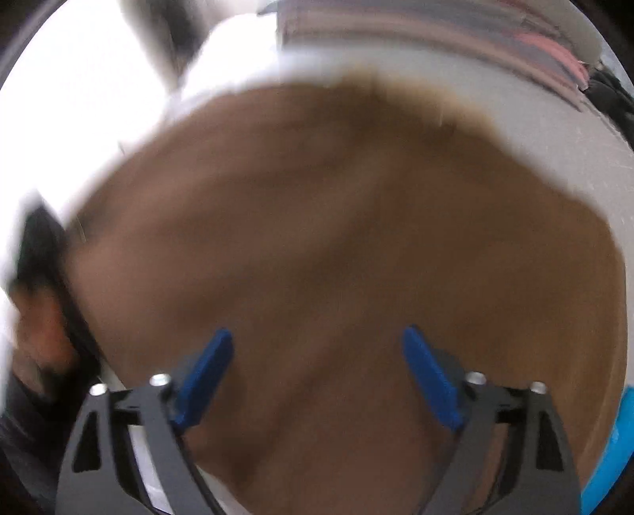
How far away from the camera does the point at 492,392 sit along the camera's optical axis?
0.192ft

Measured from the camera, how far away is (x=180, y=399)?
60 mm

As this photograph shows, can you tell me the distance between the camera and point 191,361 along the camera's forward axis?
0.08 metres

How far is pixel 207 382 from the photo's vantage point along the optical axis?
7.7 cm

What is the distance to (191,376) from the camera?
2.74 inches

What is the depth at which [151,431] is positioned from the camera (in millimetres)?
41

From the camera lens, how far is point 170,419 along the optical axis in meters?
0.05

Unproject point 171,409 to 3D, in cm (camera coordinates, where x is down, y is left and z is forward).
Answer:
(4.3, 4.5, 5.4)

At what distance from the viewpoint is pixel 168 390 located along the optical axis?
6.1 centimetres

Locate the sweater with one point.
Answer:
(337,238)

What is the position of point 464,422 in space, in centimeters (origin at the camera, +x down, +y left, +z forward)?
(4.4, -4.1, 4.9)
